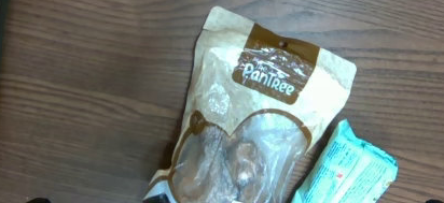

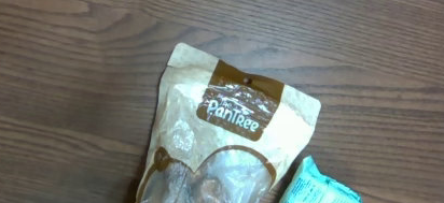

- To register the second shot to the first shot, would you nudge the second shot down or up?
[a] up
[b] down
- a
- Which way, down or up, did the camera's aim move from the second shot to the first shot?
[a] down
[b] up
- a
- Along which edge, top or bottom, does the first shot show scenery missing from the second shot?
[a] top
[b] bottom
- b
